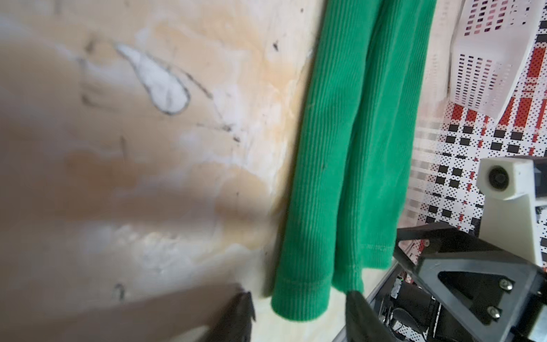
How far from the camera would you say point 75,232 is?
5.2 centimeters
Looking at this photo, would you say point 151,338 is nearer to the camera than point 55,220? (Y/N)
N
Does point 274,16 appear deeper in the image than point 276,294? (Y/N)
N
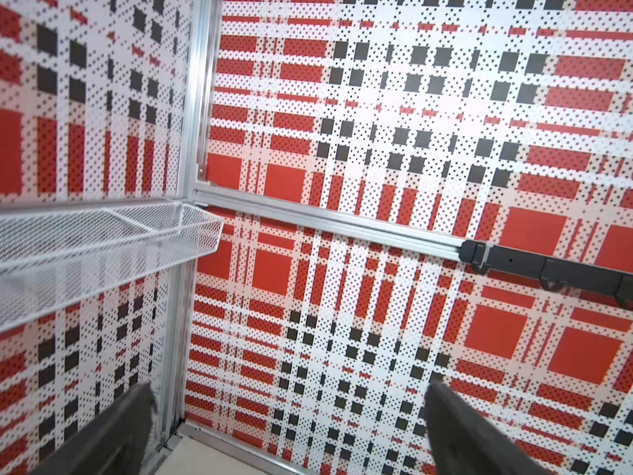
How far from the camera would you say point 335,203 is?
46.8 centimeters
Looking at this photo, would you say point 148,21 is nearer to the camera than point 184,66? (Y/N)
Y
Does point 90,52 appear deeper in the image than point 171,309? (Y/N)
N
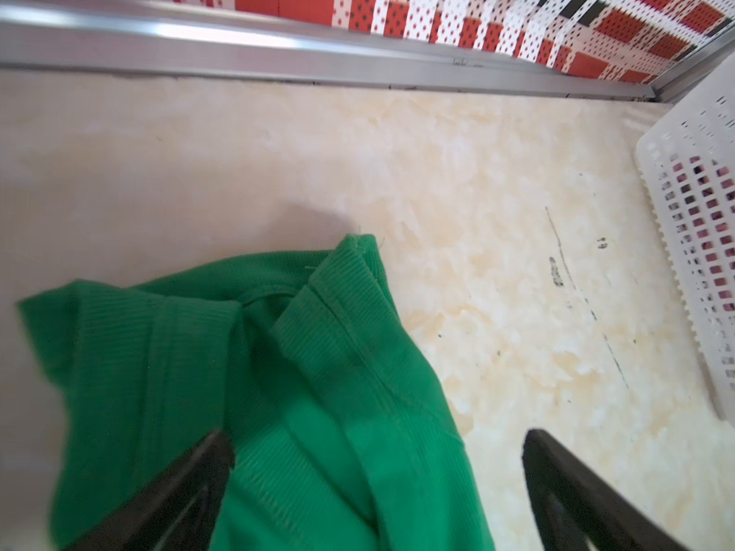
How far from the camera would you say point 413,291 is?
17.9 centimeters
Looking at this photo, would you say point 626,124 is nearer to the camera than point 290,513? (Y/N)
N
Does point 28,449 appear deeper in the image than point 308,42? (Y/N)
N
